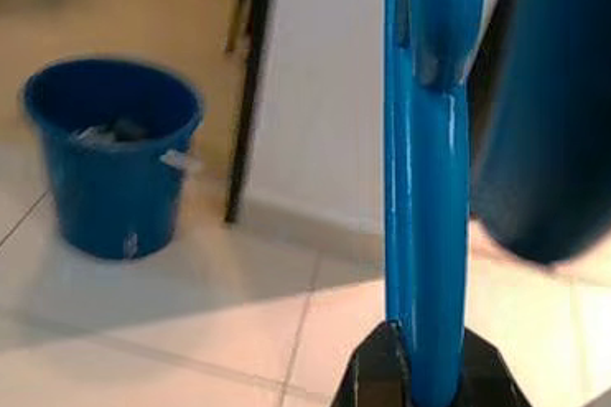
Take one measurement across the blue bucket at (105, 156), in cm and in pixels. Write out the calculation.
Real span ≈ 21.3 cm
Edges: (41, 141), (183, 176)
Apparent span = √((183 − 41)² + (176 − 141)²) = 146 px
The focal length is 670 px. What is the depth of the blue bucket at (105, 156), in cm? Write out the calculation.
Distance from the camera = focal length × real span ÷ apparent span = 670 × 21.3 ÷ 146 = 97.7 cm
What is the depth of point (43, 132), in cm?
95.9
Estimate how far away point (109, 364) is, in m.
0.982
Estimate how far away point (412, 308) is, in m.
0.078
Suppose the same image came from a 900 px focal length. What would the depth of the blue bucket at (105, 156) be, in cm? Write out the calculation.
Distance from the camera = focal length × real span ÷ apparent span = 900 × 21.3 ÷ 146 = 131.3 cm
